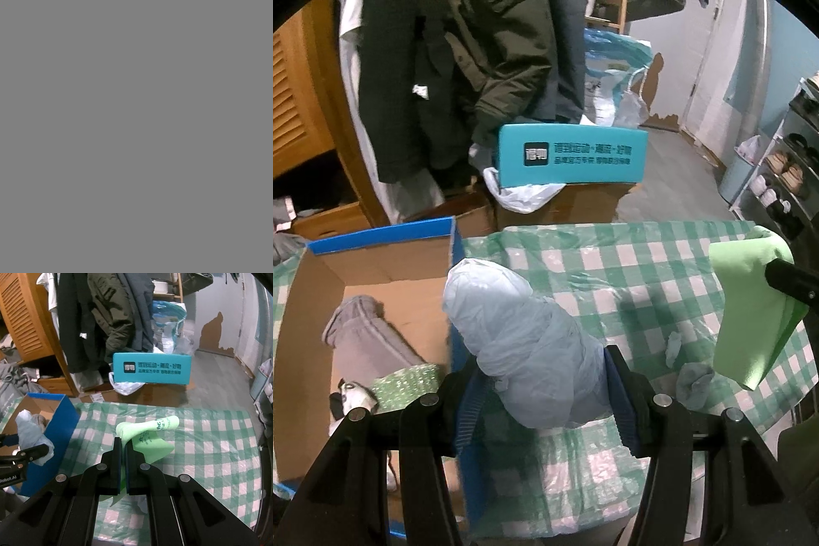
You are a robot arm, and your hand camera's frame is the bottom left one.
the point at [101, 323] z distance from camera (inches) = 20.2
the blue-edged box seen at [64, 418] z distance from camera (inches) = 12.9
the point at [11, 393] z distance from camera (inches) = 19.5
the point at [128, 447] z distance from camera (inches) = 4.2
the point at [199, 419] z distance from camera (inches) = 14.7
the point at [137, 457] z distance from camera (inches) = 3.7
